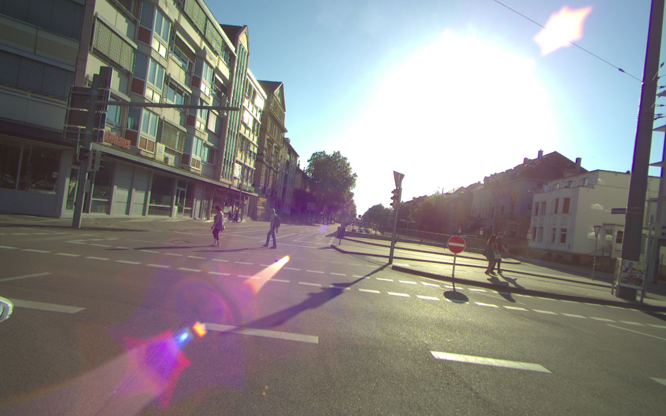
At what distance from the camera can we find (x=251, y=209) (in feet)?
160

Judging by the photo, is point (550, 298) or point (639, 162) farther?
point (639, 162)

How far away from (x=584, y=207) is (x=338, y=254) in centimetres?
3895

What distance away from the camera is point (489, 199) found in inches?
2959

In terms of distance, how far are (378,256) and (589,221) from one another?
120ft

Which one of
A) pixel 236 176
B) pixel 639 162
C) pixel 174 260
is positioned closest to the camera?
pixel 174 260

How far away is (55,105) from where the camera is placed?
15644 millimetres

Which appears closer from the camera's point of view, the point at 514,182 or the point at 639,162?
the point at 639,162

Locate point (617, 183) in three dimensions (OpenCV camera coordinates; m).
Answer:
(33.96, -3.88, 41.04)

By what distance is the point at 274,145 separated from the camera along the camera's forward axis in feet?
183

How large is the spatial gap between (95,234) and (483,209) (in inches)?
3041

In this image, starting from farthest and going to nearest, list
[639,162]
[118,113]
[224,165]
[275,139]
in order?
1. [275,139]
2. [224,165]
3. [118,113]
4. [639,162]

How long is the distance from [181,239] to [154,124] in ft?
40.6

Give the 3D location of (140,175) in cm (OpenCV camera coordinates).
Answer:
(-1255, -263, 2213)

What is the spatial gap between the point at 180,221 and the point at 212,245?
1385 centimetres

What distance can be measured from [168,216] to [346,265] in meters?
19.1

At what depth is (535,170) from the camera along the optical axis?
60264 mm

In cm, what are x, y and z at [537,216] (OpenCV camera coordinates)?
(2971, -6, 4998)

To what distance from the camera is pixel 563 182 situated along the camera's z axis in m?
48.2

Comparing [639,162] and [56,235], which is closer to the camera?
[56,235]

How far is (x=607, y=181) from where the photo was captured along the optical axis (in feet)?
135

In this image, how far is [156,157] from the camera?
2164cm

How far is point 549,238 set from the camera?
151 feet
